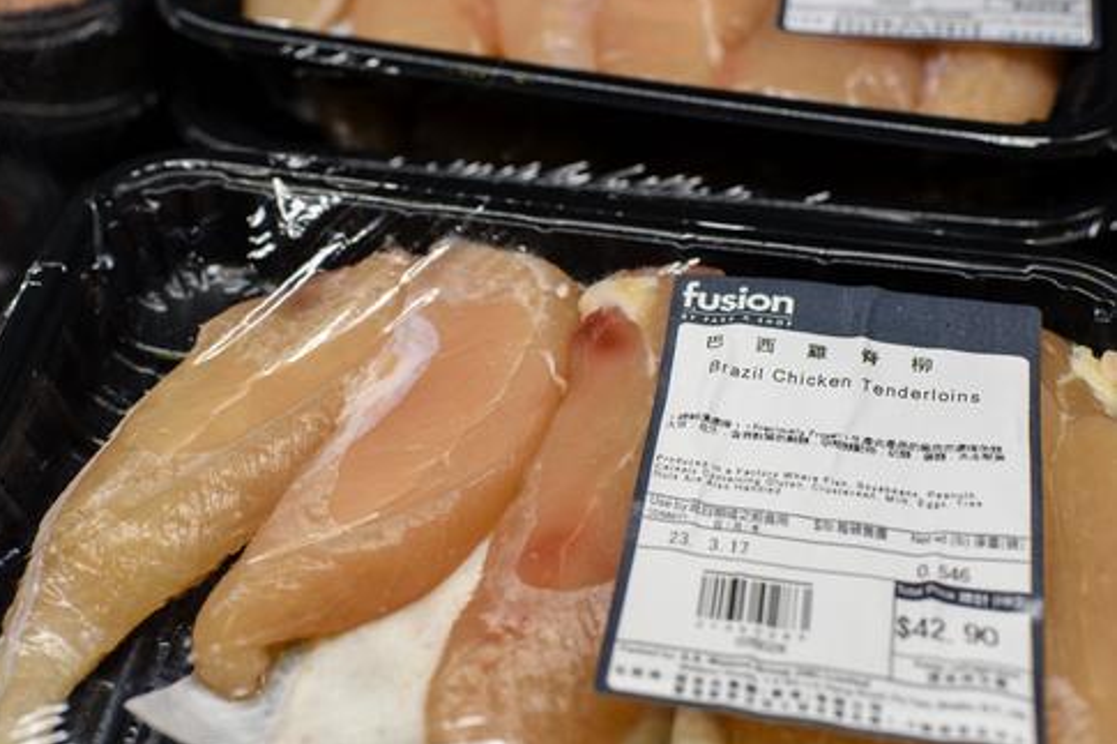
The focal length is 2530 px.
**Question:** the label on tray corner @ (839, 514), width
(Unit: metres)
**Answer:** 0.066 m

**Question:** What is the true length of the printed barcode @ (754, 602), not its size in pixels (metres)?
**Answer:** 0.017 m

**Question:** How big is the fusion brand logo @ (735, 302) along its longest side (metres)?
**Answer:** 0.020 m

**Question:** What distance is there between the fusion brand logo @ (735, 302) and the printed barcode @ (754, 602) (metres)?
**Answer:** 0.068 m

